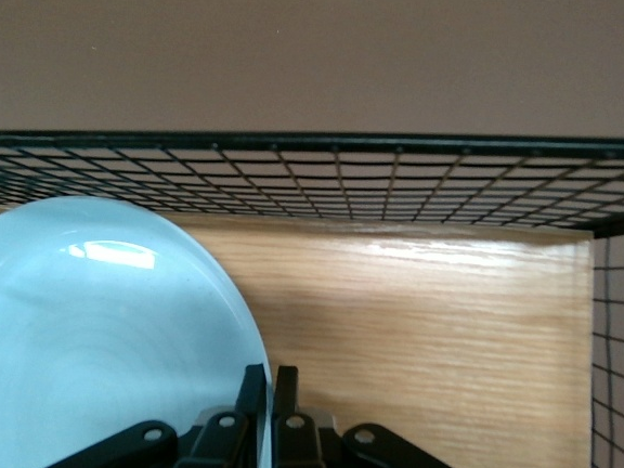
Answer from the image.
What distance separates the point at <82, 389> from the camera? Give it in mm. About 185 mm
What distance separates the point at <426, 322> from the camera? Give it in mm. About 171 mm
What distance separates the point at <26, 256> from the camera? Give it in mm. About 182 mm
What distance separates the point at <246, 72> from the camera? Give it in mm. About 358 mm
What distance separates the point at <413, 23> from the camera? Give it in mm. About 345 mm
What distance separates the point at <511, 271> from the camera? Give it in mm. About 170 mm
